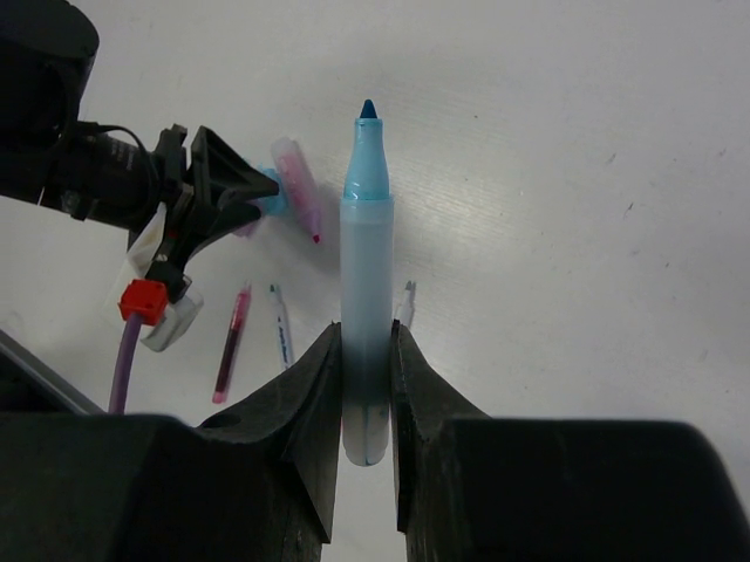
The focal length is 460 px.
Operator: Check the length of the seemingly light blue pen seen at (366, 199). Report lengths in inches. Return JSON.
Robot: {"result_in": 4.0}
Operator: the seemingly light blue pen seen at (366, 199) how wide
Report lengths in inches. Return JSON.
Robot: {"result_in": 0.5}
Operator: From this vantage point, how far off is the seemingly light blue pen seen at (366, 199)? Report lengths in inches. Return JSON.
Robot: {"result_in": 4.6}
